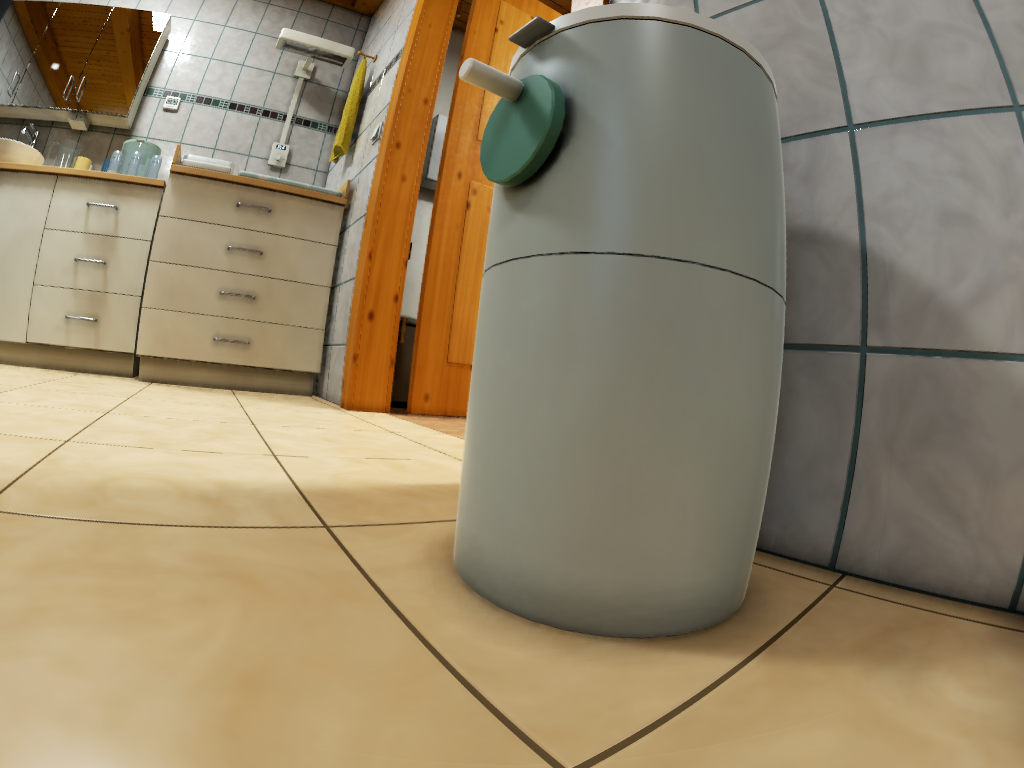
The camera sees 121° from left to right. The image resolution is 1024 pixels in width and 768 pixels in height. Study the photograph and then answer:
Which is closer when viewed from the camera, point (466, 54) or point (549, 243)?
point (549, 243)

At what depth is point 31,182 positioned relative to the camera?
1.168 meters

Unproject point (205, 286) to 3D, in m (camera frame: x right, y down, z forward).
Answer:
(-1.188, -0.378, 1.594)

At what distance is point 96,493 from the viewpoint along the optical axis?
35.0 centimetres

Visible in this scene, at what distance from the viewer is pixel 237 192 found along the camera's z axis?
5.330ft

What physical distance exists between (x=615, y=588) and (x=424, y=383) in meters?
1.459

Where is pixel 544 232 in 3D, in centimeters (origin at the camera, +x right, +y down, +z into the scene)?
(2.1, -9.9, 30.5)

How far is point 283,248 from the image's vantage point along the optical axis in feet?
5.802

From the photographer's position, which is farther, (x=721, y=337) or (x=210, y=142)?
(x=210, y=142)

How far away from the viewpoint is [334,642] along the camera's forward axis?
23.2cm

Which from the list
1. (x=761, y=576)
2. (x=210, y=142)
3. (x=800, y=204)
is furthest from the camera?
(x=210, y=142)

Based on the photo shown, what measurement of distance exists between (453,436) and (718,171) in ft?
3.399

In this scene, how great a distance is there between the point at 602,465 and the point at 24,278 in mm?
2283

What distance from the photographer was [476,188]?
1739 millimetres

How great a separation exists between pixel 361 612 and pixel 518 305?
0.225 m

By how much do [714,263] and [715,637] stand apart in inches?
9.62

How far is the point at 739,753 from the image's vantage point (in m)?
0.157

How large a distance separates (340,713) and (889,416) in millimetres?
490

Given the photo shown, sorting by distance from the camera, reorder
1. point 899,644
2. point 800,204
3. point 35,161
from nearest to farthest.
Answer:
point 899,644
point 800,204
point 35,161

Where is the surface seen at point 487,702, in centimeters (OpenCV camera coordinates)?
(-1.2, 15.4, 20.0)

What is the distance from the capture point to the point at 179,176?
1.471m

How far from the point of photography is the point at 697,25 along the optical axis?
27.3 cm

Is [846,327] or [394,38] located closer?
[846,327]
